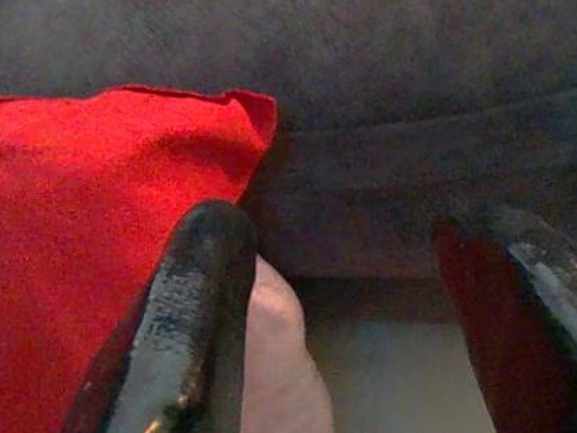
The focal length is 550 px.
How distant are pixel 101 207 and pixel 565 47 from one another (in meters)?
0.235

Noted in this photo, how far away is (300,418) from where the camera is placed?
0.378 metres

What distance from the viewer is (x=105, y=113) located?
251 mm

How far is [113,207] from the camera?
0.735ft

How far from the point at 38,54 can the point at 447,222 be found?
1.022ft

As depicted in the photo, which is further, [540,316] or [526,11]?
[526,11]

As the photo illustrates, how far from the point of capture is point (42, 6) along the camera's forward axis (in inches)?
13.72

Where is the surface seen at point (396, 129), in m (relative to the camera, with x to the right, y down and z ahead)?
(0.057, -0.046, 0.287)

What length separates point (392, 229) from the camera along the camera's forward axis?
0.322 meters

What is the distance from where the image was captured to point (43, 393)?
0.723ft

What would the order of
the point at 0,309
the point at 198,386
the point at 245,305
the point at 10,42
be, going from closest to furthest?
the point at 198,386 → the point at 245,305 → the point at 0,309 → the point at 10,42

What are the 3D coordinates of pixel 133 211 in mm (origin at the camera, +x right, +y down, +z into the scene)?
(-64, -2, 226)

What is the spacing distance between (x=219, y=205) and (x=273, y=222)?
9.68 inches

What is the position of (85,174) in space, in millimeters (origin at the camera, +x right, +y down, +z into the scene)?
(-84, -18, 225)

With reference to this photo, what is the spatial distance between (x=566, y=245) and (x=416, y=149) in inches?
8.79

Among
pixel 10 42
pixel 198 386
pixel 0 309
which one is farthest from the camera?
pixel 10 42

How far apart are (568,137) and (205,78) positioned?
0.194m

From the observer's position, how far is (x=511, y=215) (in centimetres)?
7.9

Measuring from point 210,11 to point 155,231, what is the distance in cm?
14.9

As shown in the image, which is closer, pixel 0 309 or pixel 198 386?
pixel 198 386

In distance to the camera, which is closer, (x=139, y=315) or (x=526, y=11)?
(x=139, y=315)

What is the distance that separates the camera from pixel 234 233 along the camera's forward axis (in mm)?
86

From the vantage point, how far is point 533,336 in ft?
0.215
